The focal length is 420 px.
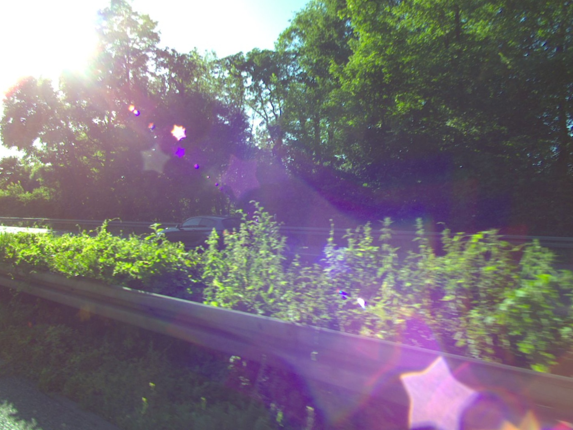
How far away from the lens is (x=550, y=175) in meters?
15.7

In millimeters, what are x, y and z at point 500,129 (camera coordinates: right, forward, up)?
(8207, 17415, 3262)

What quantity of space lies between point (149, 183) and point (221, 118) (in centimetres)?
698

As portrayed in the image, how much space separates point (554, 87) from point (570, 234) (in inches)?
211

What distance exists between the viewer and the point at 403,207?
18.4 m

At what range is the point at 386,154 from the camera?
783 inches

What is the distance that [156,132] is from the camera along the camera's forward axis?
25967mm

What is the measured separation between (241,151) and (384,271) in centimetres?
1388

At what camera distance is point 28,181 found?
68.2 m

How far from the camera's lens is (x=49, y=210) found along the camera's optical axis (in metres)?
37.0

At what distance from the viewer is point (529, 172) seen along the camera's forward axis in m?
15.9

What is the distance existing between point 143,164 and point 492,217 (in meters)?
20.4

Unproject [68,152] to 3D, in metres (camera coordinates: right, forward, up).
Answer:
(-19.29, 35.14, 5.38)

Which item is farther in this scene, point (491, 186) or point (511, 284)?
point (491, 186)

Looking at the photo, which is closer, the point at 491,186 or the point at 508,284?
the point at 508,284

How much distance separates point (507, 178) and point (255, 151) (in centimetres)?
1427

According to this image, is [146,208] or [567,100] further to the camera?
[146,208]

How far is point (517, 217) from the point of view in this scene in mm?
15969

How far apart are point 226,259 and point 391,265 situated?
207 inches

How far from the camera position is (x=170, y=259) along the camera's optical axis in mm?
14626

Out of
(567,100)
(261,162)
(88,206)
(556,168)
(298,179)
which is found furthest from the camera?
(88,206)

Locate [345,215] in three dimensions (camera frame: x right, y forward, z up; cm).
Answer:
(259, 1949, 0)

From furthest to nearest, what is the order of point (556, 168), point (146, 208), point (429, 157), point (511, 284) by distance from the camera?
point (146, 208)
point (429, 157)
point (556, 168)
point (511, 284)
